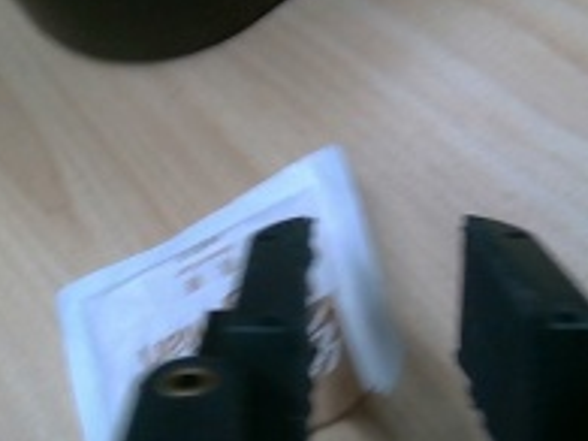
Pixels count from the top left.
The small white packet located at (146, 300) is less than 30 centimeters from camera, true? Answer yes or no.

Yes.

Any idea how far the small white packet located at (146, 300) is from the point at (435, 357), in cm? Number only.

6

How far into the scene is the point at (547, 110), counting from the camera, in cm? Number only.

14

